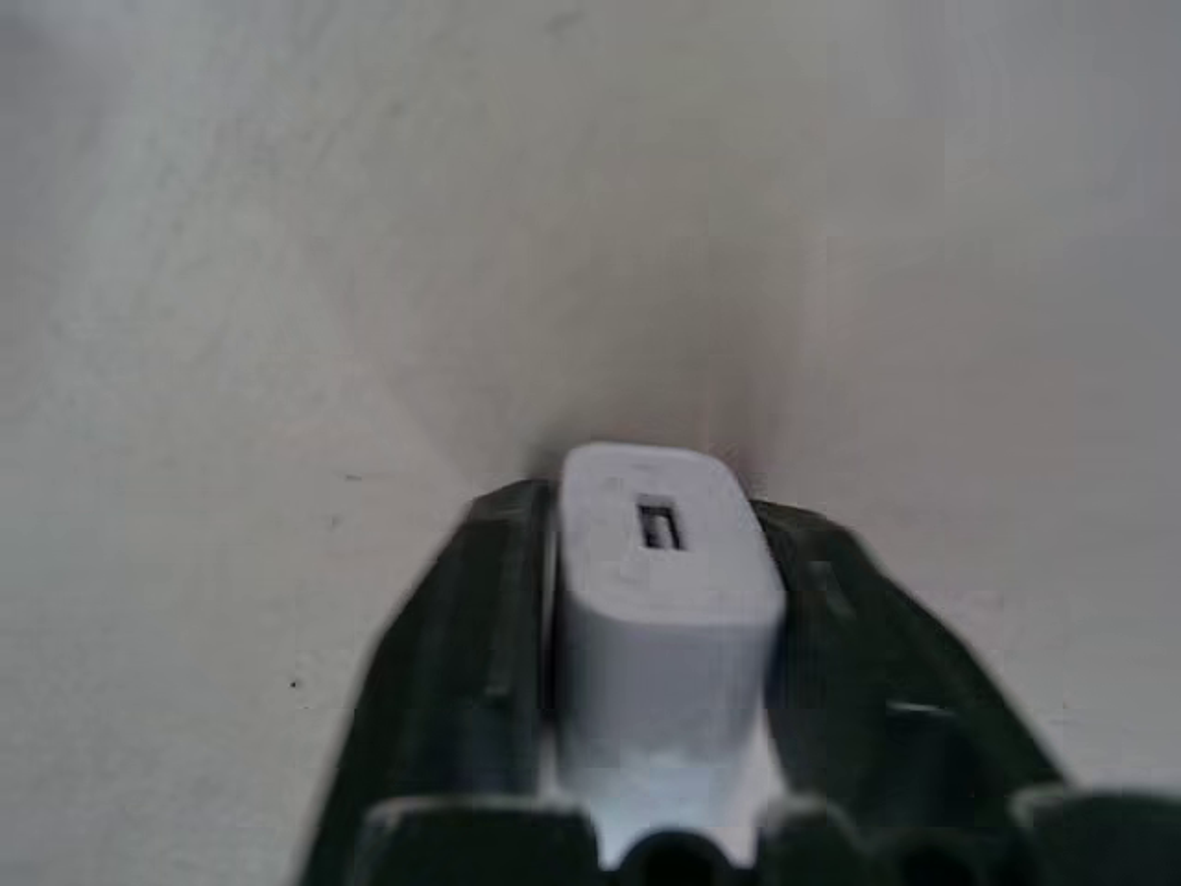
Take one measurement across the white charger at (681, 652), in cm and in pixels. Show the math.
Physical span: about 2.3 cm
Endpoints: (556, 650), (770, 655)
Span in the image = sqrt((770 - 556)^2 + (655 - 650)^2) = 214 px
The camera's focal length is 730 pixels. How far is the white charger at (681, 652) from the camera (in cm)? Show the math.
Distance from the camera = focal length * physical span / span in the image = 730 * 2.3 / 214 = 7.8 cm
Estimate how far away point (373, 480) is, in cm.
10.2
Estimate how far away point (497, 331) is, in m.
0.092
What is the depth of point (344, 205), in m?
0.084
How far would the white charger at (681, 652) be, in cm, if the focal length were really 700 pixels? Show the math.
Distance from the camera = focal length * physical span / span in the image = 700 * 2.3 / 214 = 7.5 cm
